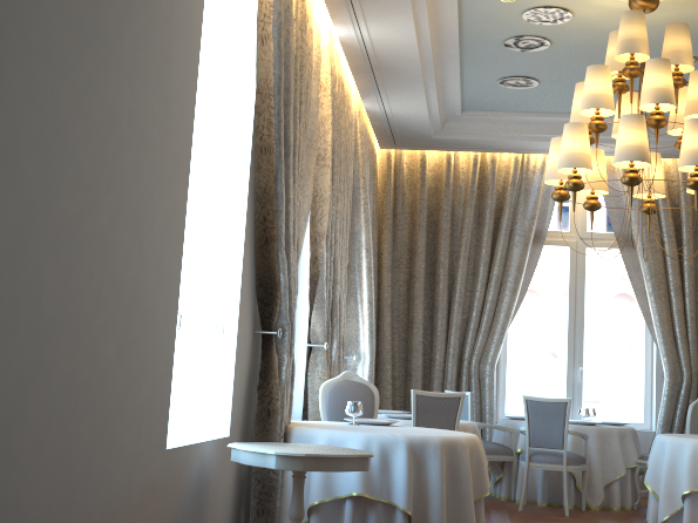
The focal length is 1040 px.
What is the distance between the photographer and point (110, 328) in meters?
4.27

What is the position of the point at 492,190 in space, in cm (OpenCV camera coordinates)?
(178, -88, 1291)

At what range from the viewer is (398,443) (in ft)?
22.0

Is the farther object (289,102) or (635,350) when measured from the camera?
(635,350)

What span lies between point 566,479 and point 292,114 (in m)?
5.02

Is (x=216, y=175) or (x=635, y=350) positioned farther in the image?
(x=635, y=350)

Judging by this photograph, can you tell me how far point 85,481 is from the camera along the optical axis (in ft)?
13.4

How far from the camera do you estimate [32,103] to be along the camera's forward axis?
340 centimetres

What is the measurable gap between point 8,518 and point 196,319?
3.24 meters

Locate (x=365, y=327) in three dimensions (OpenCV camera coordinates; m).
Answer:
(0.18, 0.73, 11.55)

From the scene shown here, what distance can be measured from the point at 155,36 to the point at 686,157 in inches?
165

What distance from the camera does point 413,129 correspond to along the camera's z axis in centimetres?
1201

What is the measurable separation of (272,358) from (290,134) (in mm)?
1517

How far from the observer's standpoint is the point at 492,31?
926 cm

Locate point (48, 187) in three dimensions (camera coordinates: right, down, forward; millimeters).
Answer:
(-1035, -257, 3569)

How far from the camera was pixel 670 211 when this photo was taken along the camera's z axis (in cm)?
1263

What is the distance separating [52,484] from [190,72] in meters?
2.31

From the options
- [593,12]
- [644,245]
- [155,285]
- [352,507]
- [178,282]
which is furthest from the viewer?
[644,245]

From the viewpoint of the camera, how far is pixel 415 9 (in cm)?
823

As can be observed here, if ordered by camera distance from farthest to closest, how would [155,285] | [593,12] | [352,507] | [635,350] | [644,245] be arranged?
[635,350]
[644,245]
[593,12]
[352,507]
[155,285]

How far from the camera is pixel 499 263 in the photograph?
12.7m

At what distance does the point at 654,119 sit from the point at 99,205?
4.70m

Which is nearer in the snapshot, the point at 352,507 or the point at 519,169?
the point at 352,507
